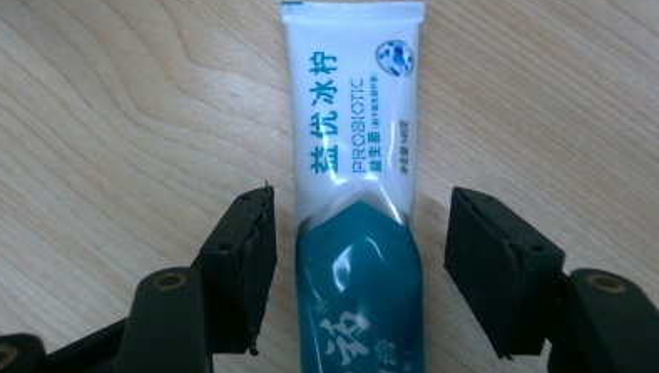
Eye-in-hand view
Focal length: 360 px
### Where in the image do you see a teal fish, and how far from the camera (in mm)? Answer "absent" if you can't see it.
absent

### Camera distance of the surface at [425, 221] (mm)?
118 millimeters

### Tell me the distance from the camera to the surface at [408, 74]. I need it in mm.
110 millimeters

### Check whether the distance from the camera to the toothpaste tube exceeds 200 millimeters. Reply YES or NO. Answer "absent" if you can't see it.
NO

